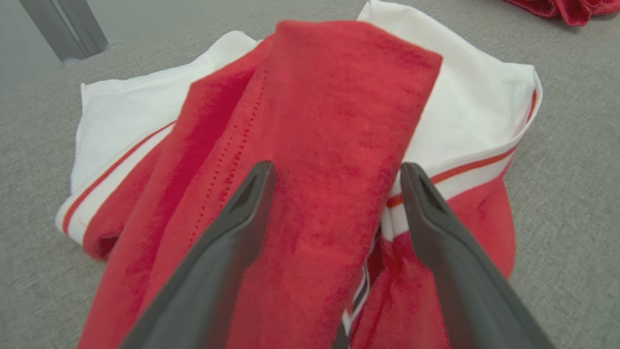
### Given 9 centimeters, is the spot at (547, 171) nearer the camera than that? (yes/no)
No.

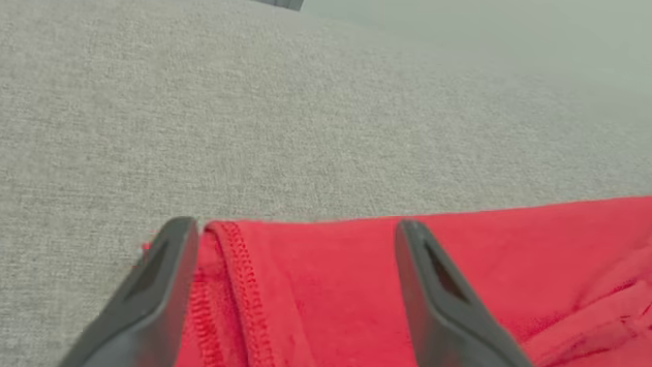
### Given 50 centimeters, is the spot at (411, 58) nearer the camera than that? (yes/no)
Yes.

